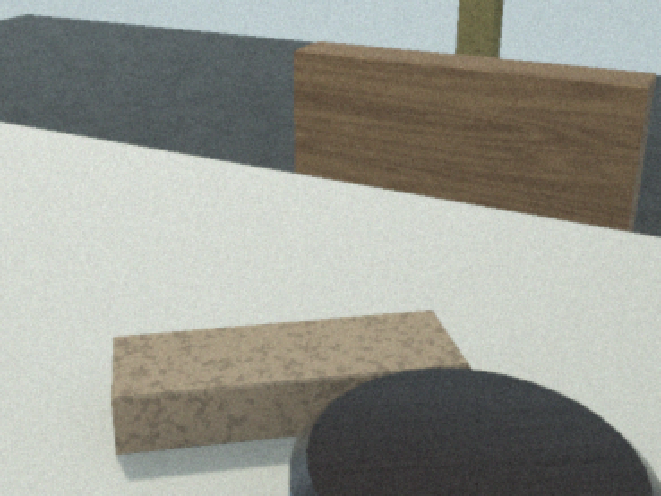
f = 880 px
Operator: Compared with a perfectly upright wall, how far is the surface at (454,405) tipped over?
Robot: 90 degrees
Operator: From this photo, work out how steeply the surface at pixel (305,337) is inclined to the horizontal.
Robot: 0 degrees
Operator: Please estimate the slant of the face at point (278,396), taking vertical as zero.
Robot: 0 degrees
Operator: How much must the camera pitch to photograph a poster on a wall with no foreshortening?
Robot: 25 degrees
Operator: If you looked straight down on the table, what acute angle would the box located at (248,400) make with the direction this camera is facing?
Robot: 77 degrees
